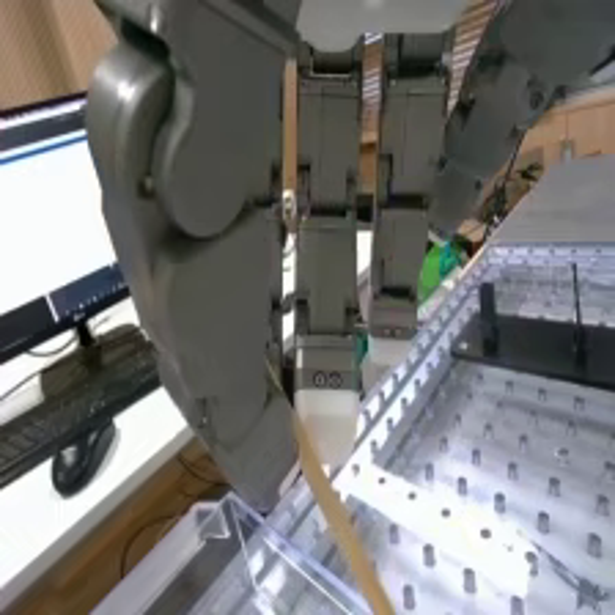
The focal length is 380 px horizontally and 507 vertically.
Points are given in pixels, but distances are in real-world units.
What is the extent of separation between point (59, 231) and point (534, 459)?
2.766 feet

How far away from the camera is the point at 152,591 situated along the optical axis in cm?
18.5

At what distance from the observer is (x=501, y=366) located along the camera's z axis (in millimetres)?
346

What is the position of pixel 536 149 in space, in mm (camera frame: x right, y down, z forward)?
(1603, -841, 2657)

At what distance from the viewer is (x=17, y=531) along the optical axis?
1.492ft

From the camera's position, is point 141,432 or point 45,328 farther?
point 45,328

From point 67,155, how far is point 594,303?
0.903 m

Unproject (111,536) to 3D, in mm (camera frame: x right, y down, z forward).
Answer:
(-806, 699, 1499)

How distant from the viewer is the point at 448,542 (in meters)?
0.230

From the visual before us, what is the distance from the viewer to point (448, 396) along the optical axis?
339 mm

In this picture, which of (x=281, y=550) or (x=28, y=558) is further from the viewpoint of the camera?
(x=28, y=558)

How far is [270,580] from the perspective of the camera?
22.2 cm

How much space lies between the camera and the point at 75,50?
2018 mm

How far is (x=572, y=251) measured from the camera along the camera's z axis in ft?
1.578

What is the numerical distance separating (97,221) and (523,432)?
32.27 inches

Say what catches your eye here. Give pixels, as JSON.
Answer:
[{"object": "clear container", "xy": [289, 553]}]

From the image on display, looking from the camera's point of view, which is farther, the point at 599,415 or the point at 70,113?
the point at 70,113

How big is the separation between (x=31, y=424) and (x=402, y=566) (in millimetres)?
658
